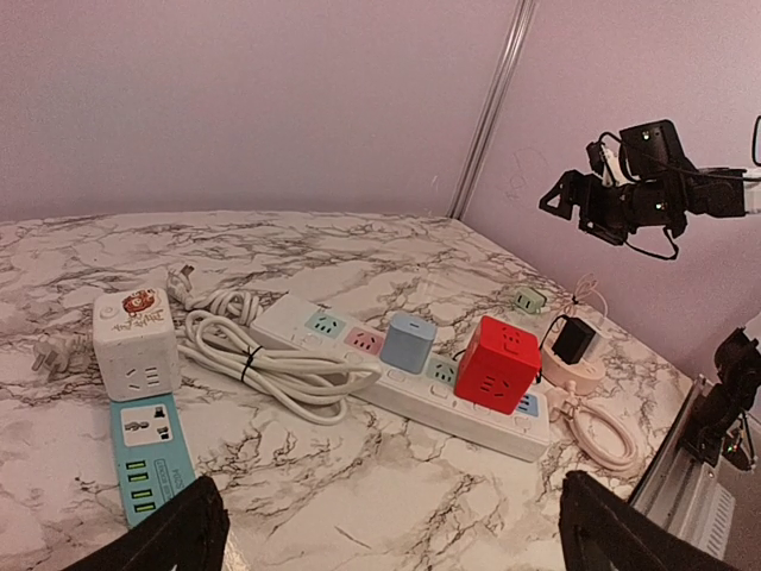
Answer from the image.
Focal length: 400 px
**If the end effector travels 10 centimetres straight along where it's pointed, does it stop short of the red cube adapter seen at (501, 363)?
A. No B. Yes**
B

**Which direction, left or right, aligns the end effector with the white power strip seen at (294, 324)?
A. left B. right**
A

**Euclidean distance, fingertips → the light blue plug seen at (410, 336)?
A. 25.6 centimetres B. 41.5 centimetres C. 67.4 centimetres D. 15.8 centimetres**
A

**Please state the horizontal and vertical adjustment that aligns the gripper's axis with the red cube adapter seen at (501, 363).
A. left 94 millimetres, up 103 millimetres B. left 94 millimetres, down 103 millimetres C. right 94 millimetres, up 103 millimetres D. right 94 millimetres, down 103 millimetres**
D

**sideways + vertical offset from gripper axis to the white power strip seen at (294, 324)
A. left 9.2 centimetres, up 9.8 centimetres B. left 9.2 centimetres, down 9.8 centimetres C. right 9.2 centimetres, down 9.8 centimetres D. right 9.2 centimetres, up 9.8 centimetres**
B

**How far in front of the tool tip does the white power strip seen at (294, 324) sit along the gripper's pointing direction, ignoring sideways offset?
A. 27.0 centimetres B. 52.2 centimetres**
A

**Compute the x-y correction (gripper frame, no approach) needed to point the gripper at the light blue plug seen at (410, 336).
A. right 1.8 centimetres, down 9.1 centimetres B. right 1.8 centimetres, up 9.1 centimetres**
A

